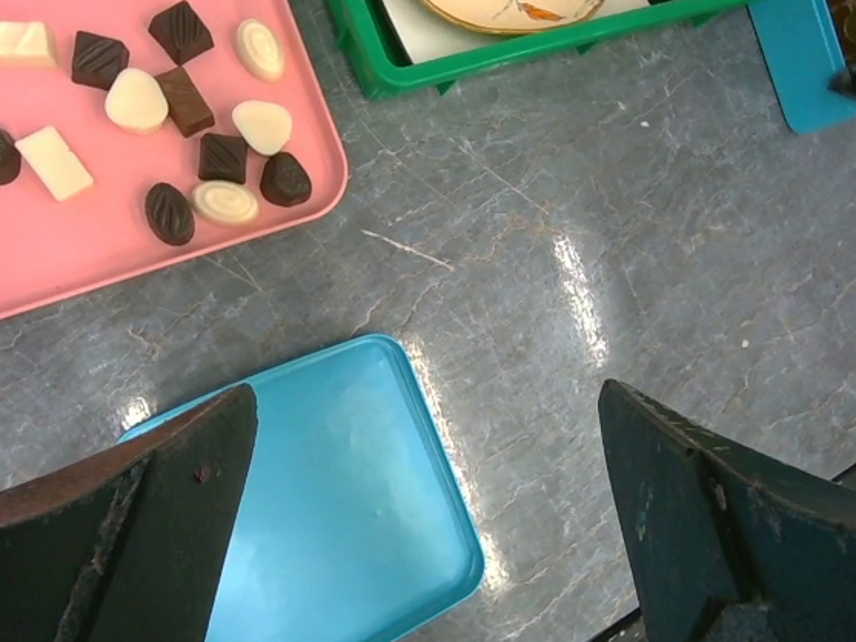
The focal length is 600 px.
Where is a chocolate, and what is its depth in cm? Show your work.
Location: (189, 111)
Edges: (166, 72), (199, 129)
Size in pixels = √((199 - 166)² + (129 - 72)²) = 66 px
Physical size ≈ 3.6 cm
Distance = focal length × physical size / size in pixels = 600 × 3.6 / 66 = 32.7 cm
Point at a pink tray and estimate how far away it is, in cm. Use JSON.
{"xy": [16, 249], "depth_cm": 32.3}
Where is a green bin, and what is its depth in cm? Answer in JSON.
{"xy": [384, 71], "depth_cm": 34.0}
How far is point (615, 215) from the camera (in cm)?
46.9
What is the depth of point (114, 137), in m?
0.343
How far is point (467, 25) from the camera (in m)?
0.388
